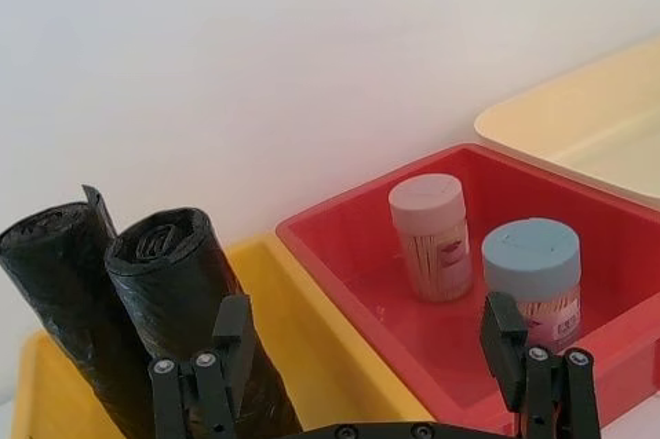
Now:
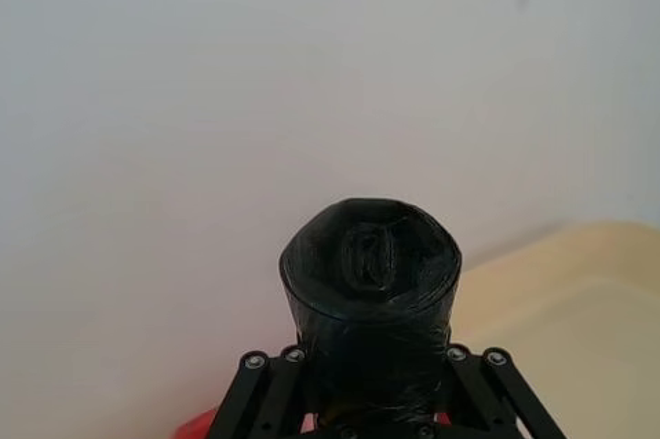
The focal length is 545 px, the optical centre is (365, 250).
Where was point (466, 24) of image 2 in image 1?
out of view
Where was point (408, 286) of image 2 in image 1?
moved
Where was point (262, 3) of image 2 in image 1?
out of view
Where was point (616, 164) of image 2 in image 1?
out of view
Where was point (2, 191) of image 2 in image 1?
[48, 24]
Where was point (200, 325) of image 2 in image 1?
[245, 157]
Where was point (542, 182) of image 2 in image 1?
out of view
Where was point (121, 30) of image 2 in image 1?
out of view
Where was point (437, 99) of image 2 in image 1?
out of view
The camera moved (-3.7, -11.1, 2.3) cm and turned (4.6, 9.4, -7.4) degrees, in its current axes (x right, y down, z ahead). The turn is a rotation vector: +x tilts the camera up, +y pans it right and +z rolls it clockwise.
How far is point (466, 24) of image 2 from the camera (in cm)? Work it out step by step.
Same point in image 1: out of view, so can't triangulate
Depth by eye ≈ 41.6 cm
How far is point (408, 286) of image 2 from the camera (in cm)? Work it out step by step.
Same point in image 1: it moved, so can't triangulate
Depth by eye ≈ 13.0 cm
